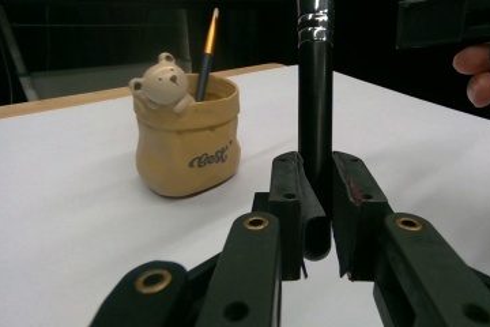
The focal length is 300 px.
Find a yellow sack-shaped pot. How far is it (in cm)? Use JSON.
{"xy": [188, 146], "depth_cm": 21.2}
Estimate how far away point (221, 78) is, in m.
0.25
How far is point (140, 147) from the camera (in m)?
0.23
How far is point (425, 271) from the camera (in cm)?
5.0
